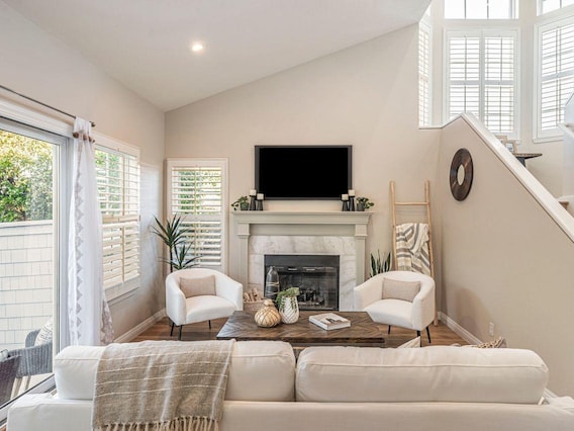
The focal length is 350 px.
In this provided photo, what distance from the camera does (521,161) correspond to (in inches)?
190

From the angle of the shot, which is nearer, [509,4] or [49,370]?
[49,370]

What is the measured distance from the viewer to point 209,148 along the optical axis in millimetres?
4935

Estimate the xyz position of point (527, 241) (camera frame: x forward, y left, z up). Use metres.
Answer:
(2.75, -1.91, -0.20)

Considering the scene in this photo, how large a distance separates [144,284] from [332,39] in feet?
12.6

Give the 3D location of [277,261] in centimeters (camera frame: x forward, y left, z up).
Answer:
(484, 13, -63)

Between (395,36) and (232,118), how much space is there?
248 cm

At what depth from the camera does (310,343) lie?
269cm

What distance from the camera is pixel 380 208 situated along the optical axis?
15.8 ft

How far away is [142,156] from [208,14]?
1976mm

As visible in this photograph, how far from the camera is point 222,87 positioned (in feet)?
15.7

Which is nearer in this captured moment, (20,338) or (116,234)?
(20,338)

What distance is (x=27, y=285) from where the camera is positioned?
2.74 meters

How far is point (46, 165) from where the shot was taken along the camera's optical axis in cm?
293

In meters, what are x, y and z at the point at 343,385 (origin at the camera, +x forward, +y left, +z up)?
(1.34, -0.21, -0.65)

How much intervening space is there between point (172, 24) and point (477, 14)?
4.82 metres

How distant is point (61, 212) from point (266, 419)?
2.63 metres

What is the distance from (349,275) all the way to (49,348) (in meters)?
3.32

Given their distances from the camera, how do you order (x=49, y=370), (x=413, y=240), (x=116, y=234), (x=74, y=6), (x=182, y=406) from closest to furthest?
1. (x=182, y=406)
2. (x=74, y=6)
3. (x=49, y=370)
4. (x=116, y=234)
5. (x=413, y=240)

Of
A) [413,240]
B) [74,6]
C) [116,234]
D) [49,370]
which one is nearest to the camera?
[74,6]

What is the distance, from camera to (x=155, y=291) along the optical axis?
4739 millimetres

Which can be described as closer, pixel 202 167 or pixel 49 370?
pixel 49 370

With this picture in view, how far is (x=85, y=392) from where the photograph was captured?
1388 mm
